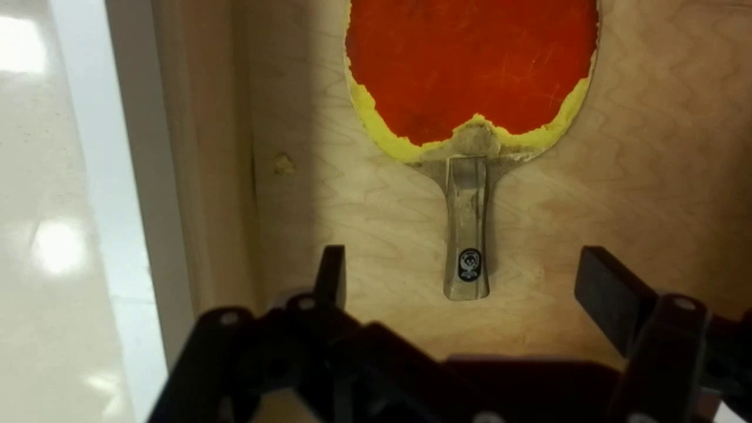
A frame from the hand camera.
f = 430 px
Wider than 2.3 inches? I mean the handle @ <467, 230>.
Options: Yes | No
No
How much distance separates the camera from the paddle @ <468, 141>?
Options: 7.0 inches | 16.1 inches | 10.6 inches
10.6 inches
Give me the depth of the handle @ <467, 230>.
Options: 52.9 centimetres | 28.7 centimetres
28.7 centimetres
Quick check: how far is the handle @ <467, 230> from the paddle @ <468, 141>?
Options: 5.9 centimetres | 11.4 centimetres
5.9 centimetres
